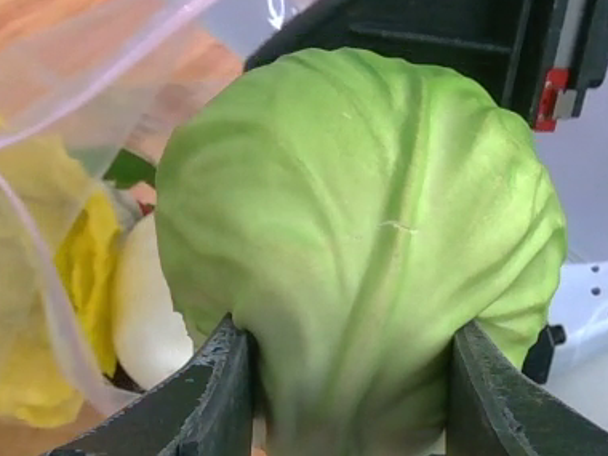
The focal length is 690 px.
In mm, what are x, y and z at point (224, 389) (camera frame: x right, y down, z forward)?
(-12, 24, 103)

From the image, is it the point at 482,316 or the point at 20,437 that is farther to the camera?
the point at 20,437

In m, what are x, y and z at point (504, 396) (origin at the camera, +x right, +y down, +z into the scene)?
(0.028, 0.024, 0.095)

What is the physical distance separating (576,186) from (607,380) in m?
0.21

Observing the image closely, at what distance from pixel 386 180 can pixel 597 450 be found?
0.209 ft

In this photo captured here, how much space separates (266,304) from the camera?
12.3 cm

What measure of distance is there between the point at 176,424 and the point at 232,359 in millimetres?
28

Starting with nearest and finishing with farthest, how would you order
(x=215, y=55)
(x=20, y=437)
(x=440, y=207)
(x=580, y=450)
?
1. (x=580, y=450)
2. (x=440, y=207)
3. (x=20, y=437)
4. (x=215, y=55)

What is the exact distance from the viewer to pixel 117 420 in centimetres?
9.0

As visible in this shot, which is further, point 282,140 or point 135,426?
point 282,140

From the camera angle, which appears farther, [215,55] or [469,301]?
[215,55]

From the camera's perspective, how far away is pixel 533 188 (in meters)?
0.14

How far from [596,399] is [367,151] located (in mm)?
619

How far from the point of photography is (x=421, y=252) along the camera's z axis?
123 millimetres

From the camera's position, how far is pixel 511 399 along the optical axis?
0.309ft

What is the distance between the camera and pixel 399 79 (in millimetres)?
139

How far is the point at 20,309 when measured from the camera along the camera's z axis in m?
0.29

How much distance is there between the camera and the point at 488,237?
12.8 cm

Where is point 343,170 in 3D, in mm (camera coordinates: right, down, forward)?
(7, -10, 127)

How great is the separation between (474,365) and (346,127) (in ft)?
0.17

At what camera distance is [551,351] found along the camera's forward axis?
0.42 meters

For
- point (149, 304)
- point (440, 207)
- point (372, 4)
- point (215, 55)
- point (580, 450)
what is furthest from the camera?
point (215, 55)

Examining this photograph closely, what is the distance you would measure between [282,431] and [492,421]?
2.03 inches
